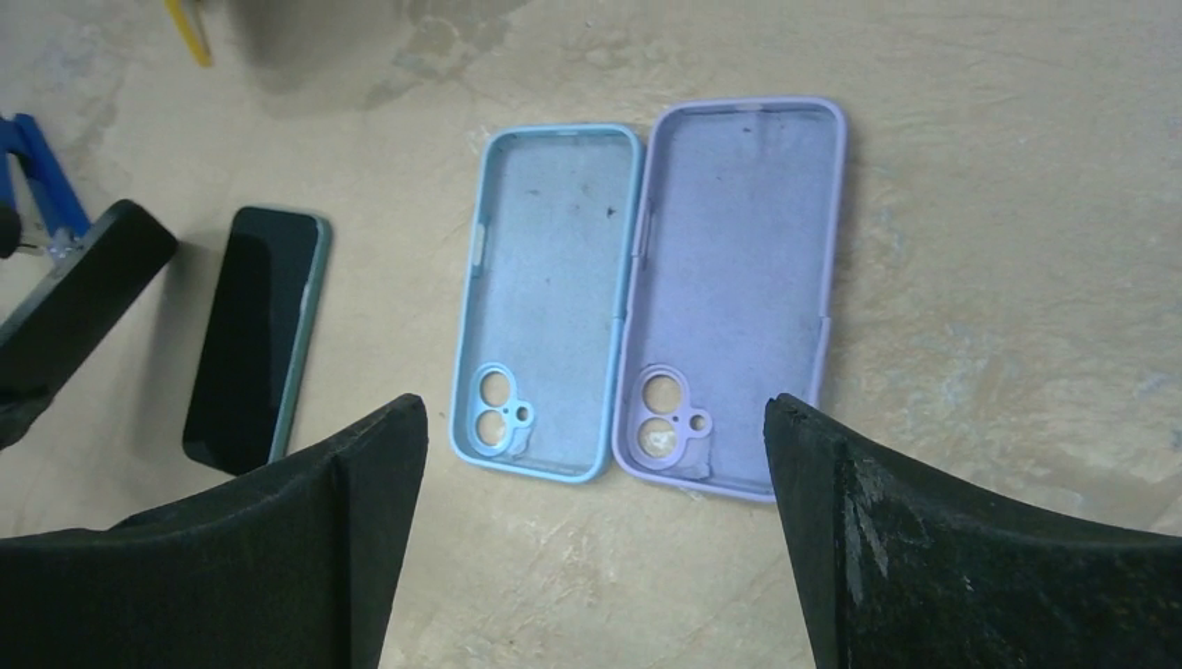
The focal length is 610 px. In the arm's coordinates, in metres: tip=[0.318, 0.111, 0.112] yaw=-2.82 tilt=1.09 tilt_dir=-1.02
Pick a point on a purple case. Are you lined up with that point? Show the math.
Purple case: pixel (740, 195)
Going straight down, the gripper lands at: (698, 416)
Error right in the picture: about 0.020 m
Error up in the picture: about 0.086 m
Picture right, in the arm's axes = (cos(yaw), sin(yaw)) = (cos(-2.82), sin(-2.82)) = (-0.949, -0.316)
Picture up, in the arm's axes = (-sin(yaw), cos(yaw)) = (0.316, -0.949)
Move = error right * picture right + error up * picture up = 0.020 * (-0.949, -0.316) + 0.086 * (0.316, -0.949) = (0.008, -0.088) m
Goal = tip + move = (0.318, 0.111) + (0.008, -0.088) = (0.326, 0.023) m
Distance to move = sqrt(0.008^2 + (-0.088)^2) = 0.088 m
Lined up (within 0.02 m)? 0.088 >= 0.02, so no
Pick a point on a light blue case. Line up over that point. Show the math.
Light blue case: pixel (559, 174)
Going straight down, the gripper lands at: (698, 416)
Error right in the picture: about -0.058 m
Error up in the picture: about 0.108 m
Picture right, in the arm's axes = (cos(yaw), sin(yaw)) = (cos(-2.82), sin(-2.82)) = (-0.949, -0.316)
Picture up, in the arm's axes = (-sin(yaw), cos(yaw)) = (0.316, -0.949)
Move = error right * picture right + error up * picture up = -0.058 * (-0.949, -0.316) + 0.108 * (0.316, -0.949) = (0.089, -0.084) m
Goal = tip + move = (0.318, 0.111) + (0.089, -0.084) = (0.407, 0.027) m
Distance to move = sqrt(0.089^2 + (-0.084)^2) = 0.122 m
Lined up already (within 0.02 m)? 0.122 >= 0.02, so no
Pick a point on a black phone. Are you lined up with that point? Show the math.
Black phone: pixel (276, 247)
Going straight down, the gripper lands at: (698, 416)
Error right in the picture: about -0.227 m
Error up in the picture: about 0.095 m
Picture right, in the arm's axes = (cos(yaw), sin(yaw)) = (cos(-2.82), sin(-2.82)) = (-0.949, -0.316)
Picture up, in the arm's axes = (-sin(yaw), cos(yaw)) = (0.316, -0.949)
Move = error right * picture right + error up * picture up = -0.227 * (-0.949, -0.316) + 0.095 * (0.316, -0.949) = (0.245, -0.018) m
Goal = tip + move = (0.318, 0.111) + (0.245, -0.018) = (0.563, 0.093) m
Distance to move = sqrt(0.245^2 + (-0.018)^2) = 0.246 m
Lined up (within 0.02 m)? 0.246 >= 0.02, so no
